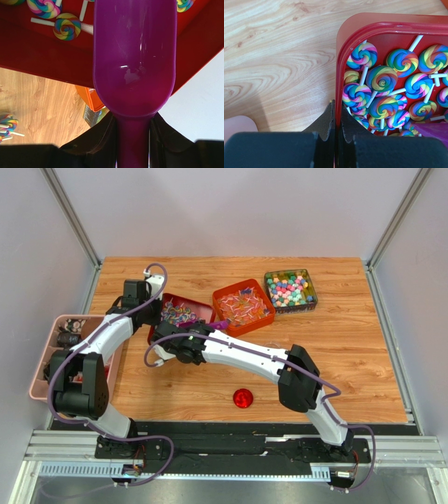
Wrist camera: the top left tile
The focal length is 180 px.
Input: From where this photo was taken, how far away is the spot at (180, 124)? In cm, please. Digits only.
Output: 65.7
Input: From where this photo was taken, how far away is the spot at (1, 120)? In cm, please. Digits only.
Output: 28.4
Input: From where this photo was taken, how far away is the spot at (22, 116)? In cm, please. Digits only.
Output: 34.8
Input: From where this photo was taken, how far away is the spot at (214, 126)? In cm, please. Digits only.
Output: 56.0
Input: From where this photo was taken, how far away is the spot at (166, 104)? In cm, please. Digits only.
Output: 67.2
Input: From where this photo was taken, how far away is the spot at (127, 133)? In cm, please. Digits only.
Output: 11.6
